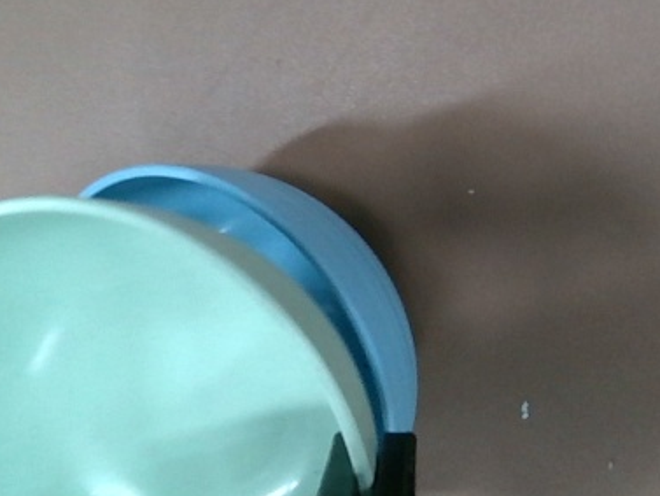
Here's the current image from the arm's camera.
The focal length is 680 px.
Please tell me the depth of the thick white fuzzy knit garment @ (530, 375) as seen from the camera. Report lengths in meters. The camera can't see the thick white fuzzy knit garment from here.
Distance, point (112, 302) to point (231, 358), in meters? Approx. 0.034 m
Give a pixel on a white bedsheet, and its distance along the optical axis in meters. I can't answer that: there isn't a white bedsheet in the photo.
